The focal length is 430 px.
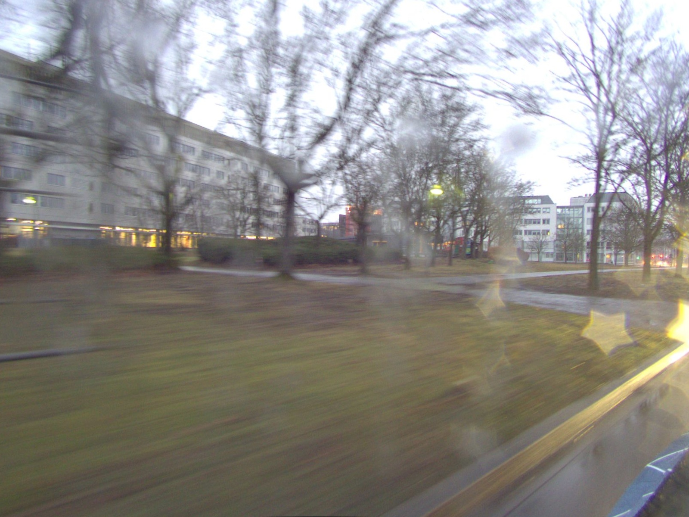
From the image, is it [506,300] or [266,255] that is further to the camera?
[266,255]

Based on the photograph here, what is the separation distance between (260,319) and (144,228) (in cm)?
5042

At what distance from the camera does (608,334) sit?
7738mm

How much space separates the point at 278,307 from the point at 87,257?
9892 millimetres

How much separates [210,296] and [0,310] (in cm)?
415

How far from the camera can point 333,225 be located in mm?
38253

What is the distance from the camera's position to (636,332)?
8.06 meters

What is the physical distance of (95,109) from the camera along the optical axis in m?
2.72

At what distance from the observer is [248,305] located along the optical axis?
356 inches

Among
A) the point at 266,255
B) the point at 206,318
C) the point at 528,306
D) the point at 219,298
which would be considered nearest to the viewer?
the point at 206,318

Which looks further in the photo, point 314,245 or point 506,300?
point 314,245

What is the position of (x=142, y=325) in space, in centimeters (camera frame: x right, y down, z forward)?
(-319, 102, 657)

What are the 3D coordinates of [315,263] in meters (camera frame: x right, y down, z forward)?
(-2.07, 0.35, 29.51)

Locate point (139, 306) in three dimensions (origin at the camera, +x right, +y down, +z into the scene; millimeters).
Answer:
(-4038, 904, 8178)

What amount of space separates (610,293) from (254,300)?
13.2 meters

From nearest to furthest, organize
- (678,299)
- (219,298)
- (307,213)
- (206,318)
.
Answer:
(206,318) → (219,298) → (678,299) → (307,213)

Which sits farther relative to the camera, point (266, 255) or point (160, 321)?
point (266, 255)

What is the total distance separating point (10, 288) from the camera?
10.5 metres

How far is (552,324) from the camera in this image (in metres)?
8.17

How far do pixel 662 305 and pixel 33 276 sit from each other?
19.3 metres

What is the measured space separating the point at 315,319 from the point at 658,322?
847 cm

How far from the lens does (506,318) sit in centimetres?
881

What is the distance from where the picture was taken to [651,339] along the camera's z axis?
7.46 m
